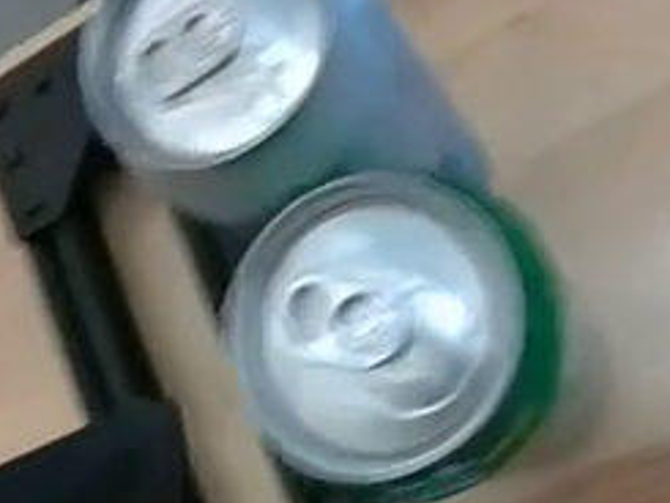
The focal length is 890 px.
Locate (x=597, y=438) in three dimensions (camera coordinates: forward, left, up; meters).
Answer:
(0.258, -0.079, -0.056)

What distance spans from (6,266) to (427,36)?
0.180 meters

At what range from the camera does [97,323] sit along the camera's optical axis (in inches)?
12.33

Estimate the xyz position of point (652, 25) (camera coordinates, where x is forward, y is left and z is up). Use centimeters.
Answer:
(27.3, -10.0, 7.1)

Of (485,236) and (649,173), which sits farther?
(649,173)

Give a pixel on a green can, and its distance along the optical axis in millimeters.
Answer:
[389, 326], 159 millimeters

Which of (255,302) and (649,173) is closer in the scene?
(255,302)

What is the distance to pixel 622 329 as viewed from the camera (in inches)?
10.26

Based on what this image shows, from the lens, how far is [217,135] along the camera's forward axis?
18.1 centimetres

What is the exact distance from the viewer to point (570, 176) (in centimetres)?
27.5

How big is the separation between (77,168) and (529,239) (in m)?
0.201

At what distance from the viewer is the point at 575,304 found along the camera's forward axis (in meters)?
0.267

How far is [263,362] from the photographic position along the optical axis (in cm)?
16.9

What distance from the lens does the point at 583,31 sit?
0.922ft

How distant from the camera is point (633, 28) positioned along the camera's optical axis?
0.275 metres

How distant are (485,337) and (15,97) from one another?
0.242 meters

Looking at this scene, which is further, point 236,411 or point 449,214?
point 236,411

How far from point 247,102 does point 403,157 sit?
0.041 m

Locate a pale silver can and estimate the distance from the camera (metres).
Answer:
(209, 53), 0.184 metres
